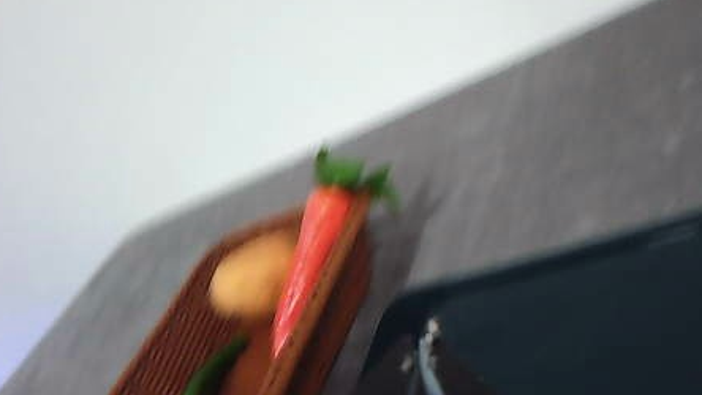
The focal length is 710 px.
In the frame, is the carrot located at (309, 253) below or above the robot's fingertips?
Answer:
above
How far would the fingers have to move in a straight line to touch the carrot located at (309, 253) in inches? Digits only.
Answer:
16.0
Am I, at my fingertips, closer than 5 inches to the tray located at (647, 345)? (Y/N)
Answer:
N
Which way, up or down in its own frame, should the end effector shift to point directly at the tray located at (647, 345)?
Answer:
down
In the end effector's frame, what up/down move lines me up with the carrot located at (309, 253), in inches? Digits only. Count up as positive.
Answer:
-5.7
